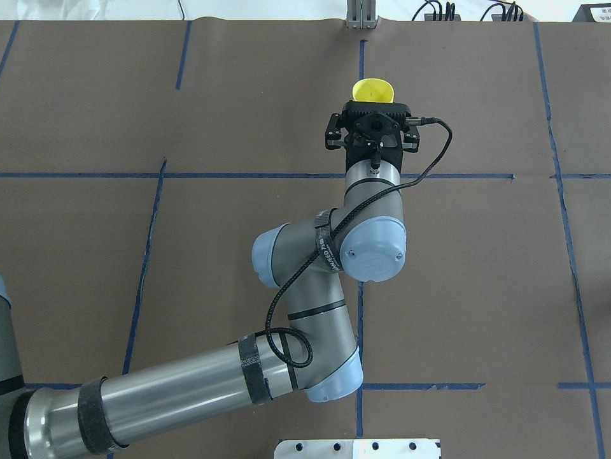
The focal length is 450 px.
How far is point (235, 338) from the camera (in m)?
0.787
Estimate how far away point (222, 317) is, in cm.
79.3
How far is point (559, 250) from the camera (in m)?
0.845
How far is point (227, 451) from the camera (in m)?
0.717
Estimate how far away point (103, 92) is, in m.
0.969
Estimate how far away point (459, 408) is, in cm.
74.6
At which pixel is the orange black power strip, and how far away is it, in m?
(430, 11), 1.149 m
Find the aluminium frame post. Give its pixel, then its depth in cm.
(360, 14), 99.1 cm
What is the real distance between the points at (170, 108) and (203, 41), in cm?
18.7
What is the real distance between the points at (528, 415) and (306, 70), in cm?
81.3
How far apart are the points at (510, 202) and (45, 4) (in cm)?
127.1
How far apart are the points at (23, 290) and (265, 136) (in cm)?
52.7
